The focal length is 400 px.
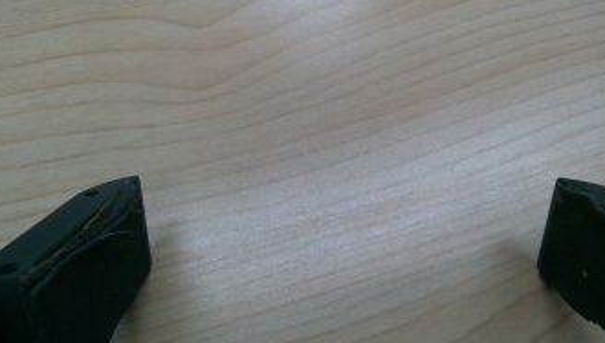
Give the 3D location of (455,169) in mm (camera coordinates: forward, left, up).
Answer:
(108, -41, 0)

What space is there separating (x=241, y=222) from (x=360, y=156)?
37 millimetres

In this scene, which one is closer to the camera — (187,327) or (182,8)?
(187,327)

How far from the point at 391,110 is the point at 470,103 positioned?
0.023 meters

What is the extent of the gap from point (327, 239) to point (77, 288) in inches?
2.22

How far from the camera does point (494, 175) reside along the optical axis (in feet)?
0.351

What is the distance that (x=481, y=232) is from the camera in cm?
10.0

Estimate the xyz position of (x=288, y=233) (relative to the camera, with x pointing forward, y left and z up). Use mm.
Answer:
(101, 4, -16)

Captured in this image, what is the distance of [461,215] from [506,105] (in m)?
0.038

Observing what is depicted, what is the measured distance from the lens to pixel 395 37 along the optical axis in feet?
0.420

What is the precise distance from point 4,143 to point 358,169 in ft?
0.332

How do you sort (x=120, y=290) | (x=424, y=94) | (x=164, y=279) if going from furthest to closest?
(x=424, y=94)
(x=164, y=279)
(x=120, y=290)

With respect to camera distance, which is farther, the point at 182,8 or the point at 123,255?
the point at 182,8

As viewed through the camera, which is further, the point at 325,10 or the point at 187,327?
the point at 325,10

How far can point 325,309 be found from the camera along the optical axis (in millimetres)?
93

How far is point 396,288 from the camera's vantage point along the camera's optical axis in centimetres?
9.5

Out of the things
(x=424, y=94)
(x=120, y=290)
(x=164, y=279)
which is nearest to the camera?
(x=120, y=290)

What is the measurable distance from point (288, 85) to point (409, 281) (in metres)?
0.066

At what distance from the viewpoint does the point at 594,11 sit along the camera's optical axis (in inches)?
5.17

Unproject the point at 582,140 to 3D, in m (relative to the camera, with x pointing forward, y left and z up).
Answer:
(0.110, -0.078, 0.009)

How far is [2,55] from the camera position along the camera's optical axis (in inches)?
5.01

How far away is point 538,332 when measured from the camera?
0.294ft

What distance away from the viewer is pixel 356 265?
0.320 feet
